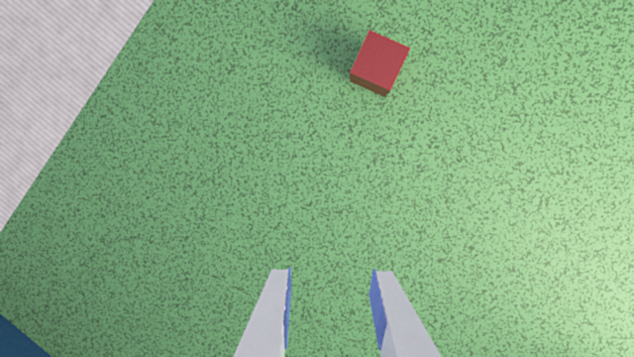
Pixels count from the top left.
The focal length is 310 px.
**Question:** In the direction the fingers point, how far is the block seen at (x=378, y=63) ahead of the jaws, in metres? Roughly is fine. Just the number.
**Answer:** 0.20

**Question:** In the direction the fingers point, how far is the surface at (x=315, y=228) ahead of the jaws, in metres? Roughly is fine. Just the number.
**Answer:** 0.17

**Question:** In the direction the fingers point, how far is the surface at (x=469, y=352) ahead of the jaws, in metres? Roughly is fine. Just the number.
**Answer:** 0.10

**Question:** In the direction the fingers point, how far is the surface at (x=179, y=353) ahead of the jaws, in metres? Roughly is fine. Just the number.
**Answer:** 0.12

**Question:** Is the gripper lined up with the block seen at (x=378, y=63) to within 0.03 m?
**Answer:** nope

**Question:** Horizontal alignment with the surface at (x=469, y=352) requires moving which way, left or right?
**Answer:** right

